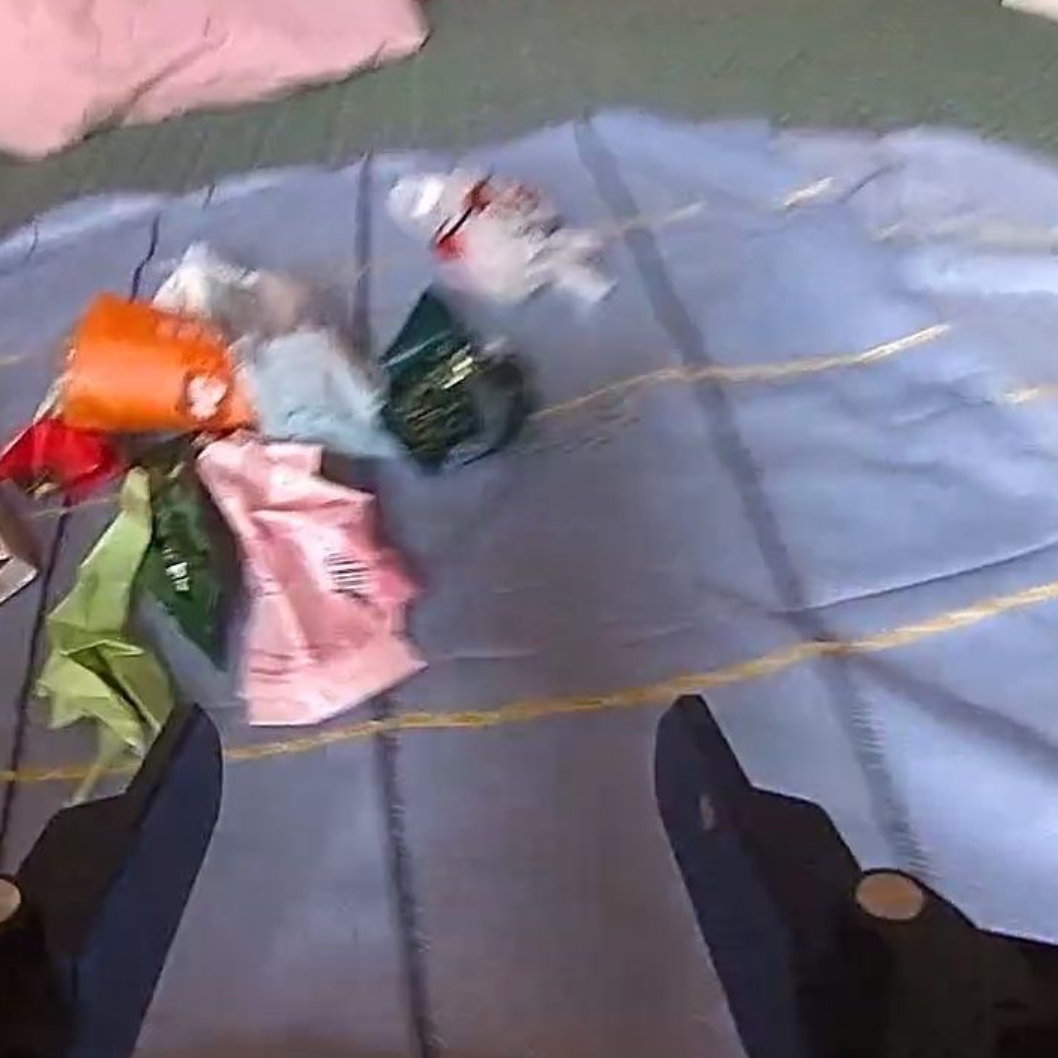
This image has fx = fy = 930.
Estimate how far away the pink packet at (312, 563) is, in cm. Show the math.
Actual size ≈ 10.9 cm
Opposite edges: (290, 443), (341, 712)
Size in pixels = √((341 − 290)² + (712 − 443)²) = 274 px
Distance = focal length × actual size ÷ size in pixels = 930 × 10.9 ÷ 274 = 37.0 cm
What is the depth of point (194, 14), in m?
0.81
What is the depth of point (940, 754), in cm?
27.5
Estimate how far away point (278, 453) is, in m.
0.37
